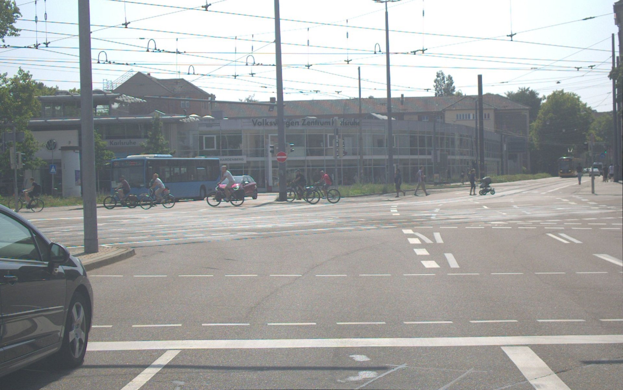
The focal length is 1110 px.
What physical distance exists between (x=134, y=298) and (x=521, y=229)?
16.6 m

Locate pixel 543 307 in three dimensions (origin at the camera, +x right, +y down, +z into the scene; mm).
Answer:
(2668, 1322, 12695)

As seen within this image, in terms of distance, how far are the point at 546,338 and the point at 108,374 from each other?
4395 mm

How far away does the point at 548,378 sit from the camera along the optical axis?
8.49 metres

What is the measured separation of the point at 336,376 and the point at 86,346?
2.00m

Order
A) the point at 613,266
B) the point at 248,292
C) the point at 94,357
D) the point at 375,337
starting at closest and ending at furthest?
1. the point at 94,357
2. the point at 375,337
3. the point at 248,292
4. the point at 613,266

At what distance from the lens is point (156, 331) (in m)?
11.0

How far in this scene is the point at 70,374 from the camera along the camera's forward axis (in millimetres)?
8633

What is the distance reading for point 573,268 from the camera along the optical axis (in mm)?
18360

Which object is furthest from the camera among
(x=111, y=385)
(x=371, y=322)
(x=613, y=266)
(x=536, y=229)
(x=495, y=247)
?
(x=536, y=229)

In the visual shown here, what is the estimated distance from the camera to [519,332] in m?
11.0

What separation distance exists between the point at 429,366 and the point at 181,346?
2327 mm

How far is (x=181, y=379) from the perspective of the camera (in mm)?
8427

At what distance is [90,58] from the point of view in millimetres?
20455

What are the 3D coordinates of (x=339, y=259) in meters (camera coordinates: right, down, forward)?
(0.56, 1.26, 20.71)

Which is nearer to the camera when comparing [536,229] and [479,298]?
[479,298]

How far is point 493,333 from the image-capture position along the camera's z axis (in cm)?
1100

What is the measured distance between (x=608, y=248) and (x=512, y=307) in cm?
1057

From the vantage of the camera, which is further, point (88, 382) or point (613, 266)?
point (613, 266)

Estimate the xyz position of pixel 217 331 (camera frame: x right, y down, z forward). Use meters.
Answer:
(-0.91, 1.38, 11.03)

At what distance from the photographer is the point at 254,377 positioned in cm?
848

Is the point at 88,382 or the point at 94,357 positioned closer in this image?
the point at 88,382

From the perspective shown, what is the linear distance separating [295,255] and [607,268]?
5989 mm
